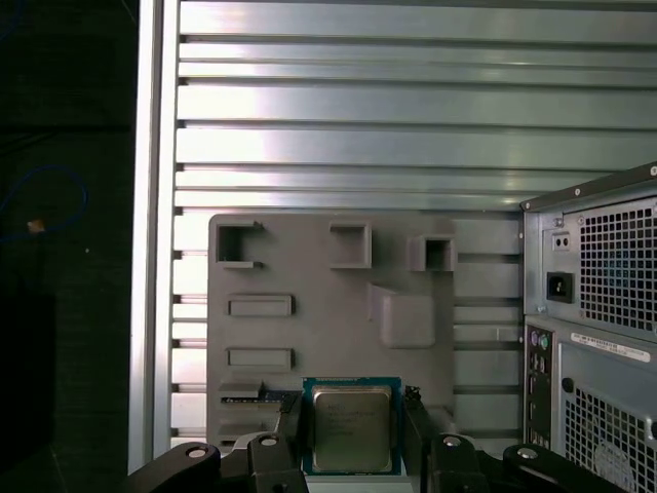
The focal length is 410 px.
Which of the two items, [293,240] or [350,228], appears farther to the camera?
[293,240]

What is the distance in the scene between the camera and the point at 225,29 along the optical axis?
1.220 ft

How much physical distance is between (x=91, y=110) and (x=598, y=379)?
139.4 centimetres

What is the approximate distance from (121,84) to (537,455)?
1.410 m

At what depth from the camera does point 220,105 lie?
37.1cm

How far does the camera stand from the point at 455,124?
14.70 inches

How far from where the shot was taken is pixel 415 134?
1.221 feet

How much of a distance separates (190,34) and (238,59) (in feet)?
0.166

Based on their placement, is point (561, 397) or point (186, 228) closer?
point (561, 397)

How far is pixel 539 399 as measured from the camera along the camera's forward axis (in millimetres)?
334

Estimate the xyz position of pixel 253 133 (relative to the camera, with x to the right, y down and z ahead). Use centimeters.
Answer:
(-6.9, -10.8, 37.0)

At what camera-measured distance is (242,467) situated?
0.343 ft

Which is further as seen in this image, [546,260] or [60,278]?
[60,278]

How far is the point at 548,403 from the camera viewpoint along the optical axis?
1.054 feet

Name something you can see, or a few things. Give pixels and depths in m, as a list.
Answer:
- cpu (351, 432): 0.150 m
- grey fixture plate (329, 307): 0.360 m

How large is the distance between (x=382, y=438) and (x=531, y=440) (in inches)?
10.52

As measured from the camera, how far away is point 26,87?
1206mm

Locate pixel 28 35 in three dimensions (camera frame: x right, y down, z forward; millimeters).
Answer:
(-906, -650, 1211)
